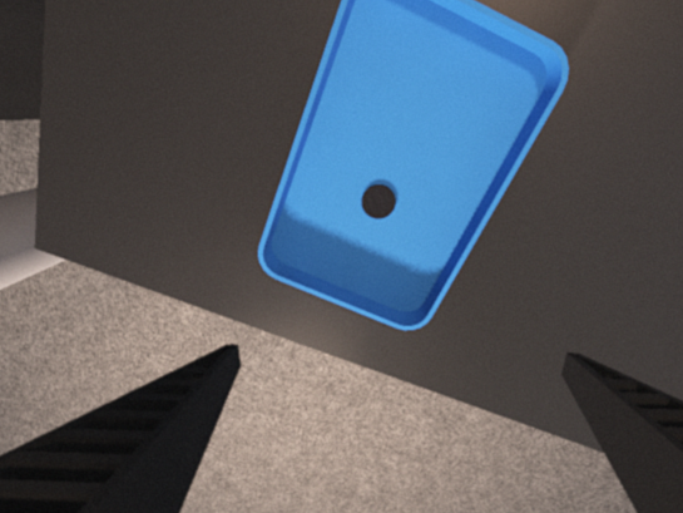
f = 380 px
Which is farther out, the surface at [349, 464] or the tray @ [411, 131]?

the surface at [349, 464]

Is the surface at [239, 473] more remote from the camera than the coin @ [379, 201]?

yes

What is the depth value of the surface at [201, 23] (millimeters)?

240 millimeters

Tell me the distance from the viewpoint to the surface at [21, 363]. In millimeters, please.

1604 millimeters

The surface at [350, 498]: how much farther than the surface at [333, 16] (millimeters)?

1462 millimeters

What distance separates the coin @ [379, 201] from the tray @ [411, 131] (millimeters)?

49 millimeters

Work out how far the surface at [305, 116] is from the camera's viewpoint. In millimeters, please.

227 millimeters

